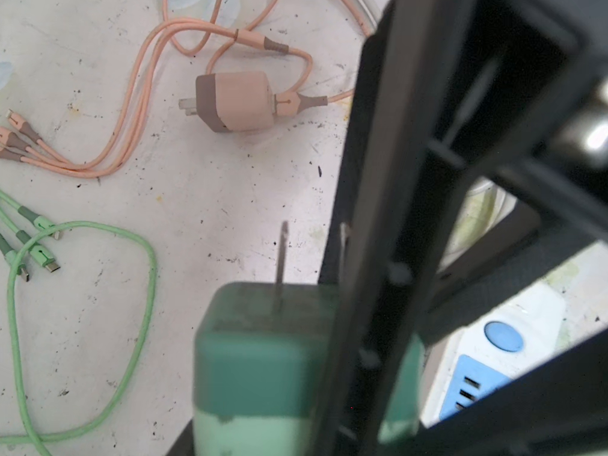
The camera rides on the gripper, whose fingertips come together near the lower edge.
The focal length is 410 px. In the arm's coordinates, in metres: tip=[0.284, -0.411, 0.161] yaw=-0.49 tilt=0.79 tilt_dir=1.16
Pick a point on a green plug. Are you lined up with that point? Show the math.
Green plug: pixel (261, 381)
Spot straight below the gripper: (307, 441)
Error right in the image ≈ -0.005 m
Error up in the image ≈ 0.013 m
Image right, in the arm's axes = (cos(yaw), sin(yaw)) = (cos(-0.49), sin(-0.49)) = (0.882, -0.471)
Image up, in the arm's axes = (-sin(yaw), cos(yaw)) = (0.471, 0.882)
Move = error right × image right + error up × image up = -0.005 × (0.882, -0.471) + 0.013 × (0.471, 0.882) = (0.002, 0.014) m
New position = tip + move = (0.284, -0.411) + (0.002, 0.014) = (0.286, -0.397) m
Distance to move = √(0.002² + 0.014²) = 0.014 m
Lined up (within 0.02 m)? 0.014 < 0.02, so yes
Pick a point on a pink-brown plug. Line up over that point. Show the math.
Pink-brown plug: pixel (239, 103)
Spot straight below the gripper: (307, 441)
Error right in the image ≈ -0.053 m
Error up in the image ≈ 0.160 m
Image right, in the arm's axes = (cos(yaw), sin(yaw)) = (cos(-0.49), sin(-0.49)) = (0.882, -0.471)
Image up, in the arm's axes = (-sin(yaw), cos(yaw)) = (0.471, 0.882)
Move = error right × image right + error up × image up = -0.053 × (0.882, -0.471) + 0.160 × (0.471, 0.882) = (0.029, 0.166) m
New position = tip + move = (0.284, -0.411) + (0.029, 0.166) = (0.313, -0.245) m
Distance to move = √(0.029² + 0.166²) = 0.169 m
Lined up before moving (within 0.02 m)? 0.169 ≥ 0.02, so no
